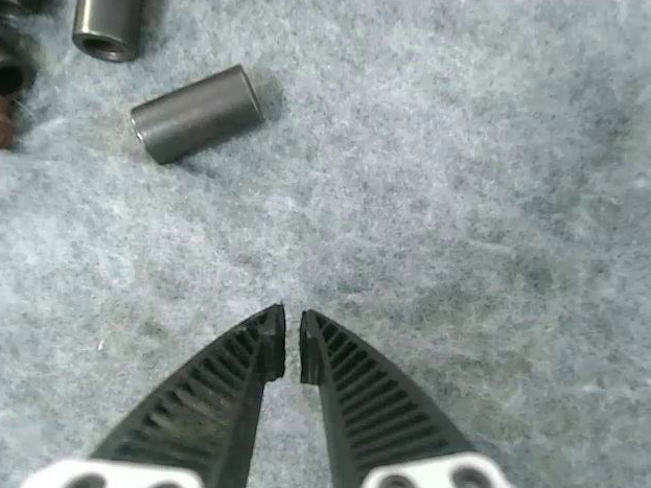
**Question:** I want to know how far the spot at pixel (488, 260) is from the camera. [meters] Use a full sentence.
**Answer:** The camera sees the spot at pixel (488, 260) at a depth of 0.145 meters.

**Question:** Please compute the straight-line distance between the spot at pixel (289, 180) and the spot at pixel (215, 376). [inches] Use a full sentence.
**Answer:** distance from the spot at pixel (289, 180) to the spot at pixel (215, 376) is roughly 2.8 inches

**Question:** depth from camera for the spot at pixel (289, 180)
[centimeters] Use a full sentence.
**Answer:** In this image, the depth of the spot at pixel (289, 180) is roughly 15.2 centimeters.

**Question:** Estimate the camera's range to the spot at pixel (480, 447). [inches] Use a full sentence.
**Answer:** Looking through the camera, the spot at pixel (480, 447) is about 5.5 inches away.

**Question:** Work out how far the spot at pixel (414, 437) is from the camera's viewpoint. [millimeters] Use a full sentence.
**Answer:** The spot at pixel (414, 437) is at a depth of 86 millimeters.

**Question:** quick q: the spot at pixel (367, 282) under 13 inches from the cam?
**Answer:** Yes

